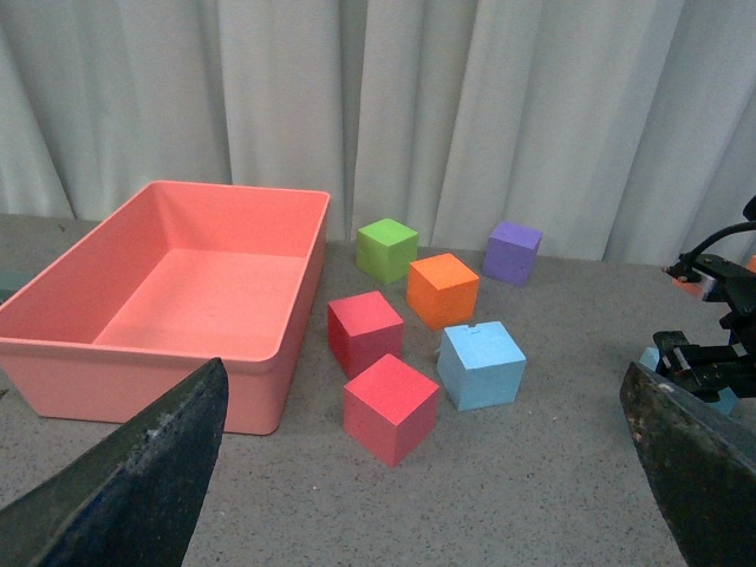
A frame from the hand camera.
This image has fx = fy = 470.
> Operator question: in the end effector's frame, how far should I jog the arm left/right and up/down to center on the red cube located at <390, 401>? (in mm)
1 mm to the right, then 206 mm down
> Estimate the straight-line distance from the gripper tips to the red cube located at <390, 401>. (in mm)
295 mm
